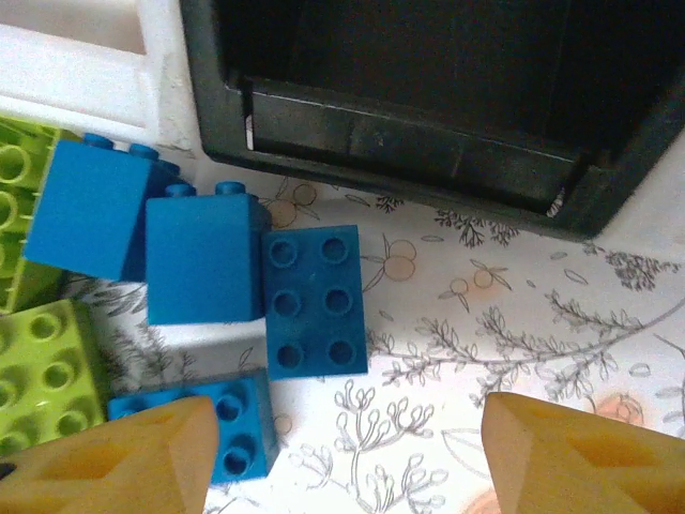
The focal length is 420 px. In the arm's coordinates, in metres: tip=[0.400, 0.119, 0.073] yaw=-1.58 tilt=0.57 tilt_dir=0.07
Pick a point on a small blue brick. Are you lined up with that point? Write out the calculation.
Small blue brick: at (89, 224)
Spot straight below the gripper: (356, 376)
Offset right in the picture ≈ -0.079 m
Offset up in the picture ≈ 0.051 m
Picture right, in the arm's axes = (cos(yaw), sin(yaw)) = (cos(-1.58), sin(-1.58)) = (-0.009, -1.000)
Picture up, in the arm's axes = (-sin(yaw), cos(yaw)) = (1.000, -0.009)
Move = offset right × picture right + offset up × picture up = -0.079 × (-0.009, -1.000) + 0.051 × (1.000, -0.009) = (0.052, 0.079) m
Target = tip + move = (0.400, 0.119) + (0.052, 0.079) = (0.452, 0.198) m
Length of the move = √(0.052² + 0.079²) = 0.095 m
Lined up (within 0.02 m)? 0.095 ≥ 0.02, so no
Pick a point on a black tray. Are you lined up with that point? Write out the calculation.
Black tray: at (498, 109)
Spot straight below the gripper: (356, 376)
Offset right in the picture ≈ 0.054 m
Offset up in the picture ≈ 0.096 m
Picture right, in the arm's axes = (cos(yaw), sin(yaw)) = (cos(-1.58), sin(-1.58)) = (-0.009, -1.000)
Picture up, in the arm's axes = (-sin(yaw), cos(yaw)) = (1.000, -0.009)
Move = offset right × picture right + offset up × picture up = 0.054 × (-0.009, -1.000) + 0.096 × (1.000, -0.009) = (0.096, -0.055) m
Target = tip + move = (0.400, 0.119) + (0.096, -0.055) = (0.496, 0.064) m
Length of the move = √(0.096² + (-0.055)²) = 0.111 m
Lined up (within 0.02 m)? 0.111 ≥ 0.02, so no
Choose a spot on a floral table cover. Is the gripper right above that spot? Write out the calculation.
Floral table cover: at (482, 305)
Spot straight below the gripper: (356, 376)
Offset right in the picture ≈ 0.046 m
Offset up in the picture ≈ 0.024 m
Picture right, in the arm's axes = (cos(yaw), sin(yaw)) = (cos(-1.58), sin(-1.58)) = (-0.009, -1.000)
Picture up, in the arm's axes = (-sin(yaw), cos(yaw)) = (1.000, -0.009)
Move = offset right × picture right + offset up × picture up = 0.046 × (-0.009, -1.000) + 0.024 × (1.000, -0.009) = (0.024, -0.046) m
Target = tip + move = (0.400, 0.119) + (0.024, -0.046) = (0.424, 0.073) m
Length of the move = √(0.024² + (-0.046)²) = 0.052 m
Lined up (within 0.02 m)? 0.052 ≥ 0.02, so no
